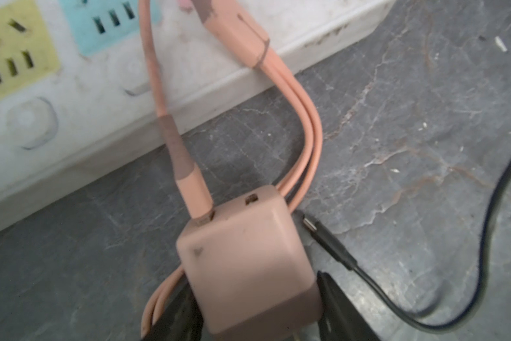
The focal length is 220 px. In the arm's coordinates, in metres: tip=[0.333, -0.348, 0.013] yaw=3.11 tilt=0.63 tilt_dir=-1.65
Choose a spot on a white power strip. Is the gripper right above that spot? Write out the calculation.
White power strip: pixel (340, 15)
Going straight down, the gripper lands at: (261, 279)
Offset right in the image ~ 0.032 m
Offset up in the image ~ 0.101 m
Image right, in the arm's axes = (cos(yaw), sin(yaw)) = (cos(3.11), sin(3.11)) = (-1.000, 0.032)
Image up, in the arm's axes = (-sin(yaw), cos(yaw)) = (-0.032, -1.000)
Move = offset right * image right + offset up * image up = 0.032 * (-1.000, 0.032) + 0.101 * (-0.032, -1.000) = (-0.035, -0.100) m
New position = tip + move = (0.333, -0.348) + (-0.035, -0.100) = (0.298, -0.448) m
Length of the move = sqrt((-0.035)**2 + (-0.100)**2) = 0.106 m
Lined up (within 0.02 m)? 0.106 >= 0.02, so no
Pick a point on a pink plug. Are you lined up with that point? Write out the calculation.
Pink plug: pixel (249, 262)
Going straight down, the gripper lands at: (261, 279)
Offset right in the image ~ -0.004 m
Offset up in the image ~ 0.013 m
Image right, in the arm's axes = (cos(yaw), sin(yaw)) = (cos(3.11), sin(3.11)) = (-1.000, 0.032)
Image up, in the arm's axes = (-sin(yaw), cos(yaw)) = (-0.032, -1.000)
Move = offset right * image right + offset up * image up = -0.004 * (-1.000, 0.032) + 0.013 * (-0.032, -1.000) = (0.004, -0.013) m
New position = tip + move = (0.333, -0.348) + (0.004, -0.013) = (0.337, -0.361) m
Length of the move = sqrt(0.004**2 + (-0.013)**2) = 0.014 m
Lined up (within 0.02 m)? 0.014 < 0.02, so yes
